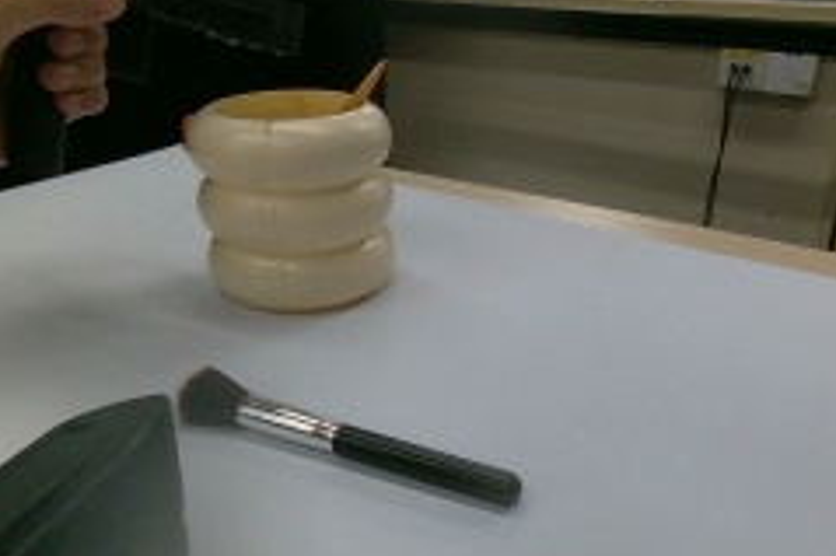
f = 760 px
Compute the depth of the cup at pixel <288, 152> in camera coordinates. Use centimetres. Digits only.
35.6
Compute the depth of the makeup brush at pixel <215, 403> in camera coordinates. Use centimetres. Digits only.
31.3
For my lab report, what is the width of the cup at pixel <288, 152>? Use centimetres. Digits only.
9.5
